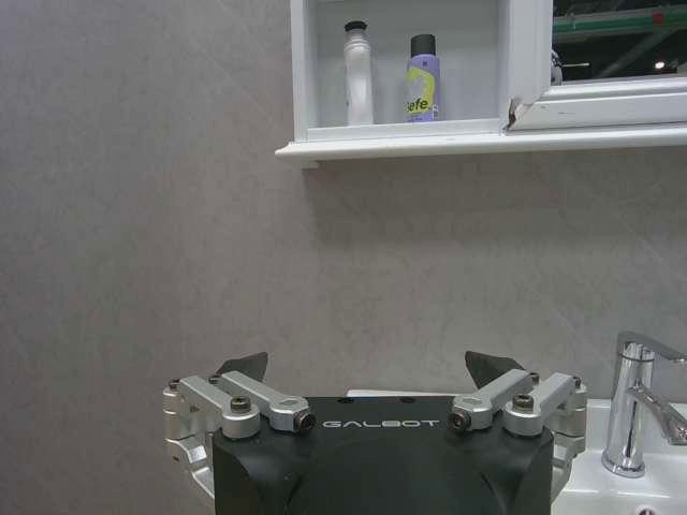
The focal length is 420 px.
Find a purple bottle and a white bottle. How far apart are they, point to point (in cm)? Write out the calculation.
Purple bottle: pixel (423, 75), depth ≈ 53.3 cm
White bottle: pixel (356, 48), depth ≈ 54.9 cm
Offset across the image ≈ 9.4 cm
Depth offset = 54.9 - 53.3 = 1.6 cm
Total distance = √(offset across the image² + depth offset²) = √(9.4² + 1.6²) = 9.5 cm
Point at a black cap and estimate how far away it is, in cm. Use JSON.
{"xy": [423, 43], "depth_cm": 53.3}
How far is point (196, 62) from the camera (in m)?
0.644
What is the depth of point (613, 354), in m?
0.628
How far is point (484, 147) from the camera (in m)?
0.496
